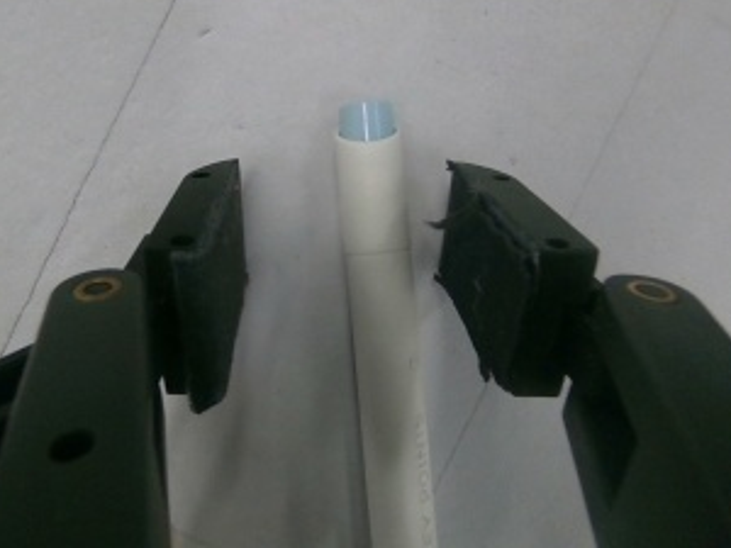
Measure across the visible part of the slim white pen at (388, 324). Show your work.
Real size ~ 1.3 cm
Edge pixels: (351, 328), (417, 322)
Apparent size = sqrt((417 - 351)**2 + (328 - 322)**2) = 66 px
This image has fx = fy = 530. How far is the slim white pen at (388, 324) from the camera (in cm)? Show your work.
Distance from the camera = focal length * real size / apparent size = 530 * 1.3 / 66 = 10.4 cm
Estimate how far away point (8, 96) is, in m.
0.106
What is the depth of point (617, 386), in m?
0.063
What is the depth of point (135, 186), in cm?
10.6
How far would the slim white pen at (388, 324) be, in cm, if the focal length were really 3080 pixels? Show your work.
Distance from the camera = focal length * real size / apparent size = 3080 * 1.3 / 66 = 60.7 cm
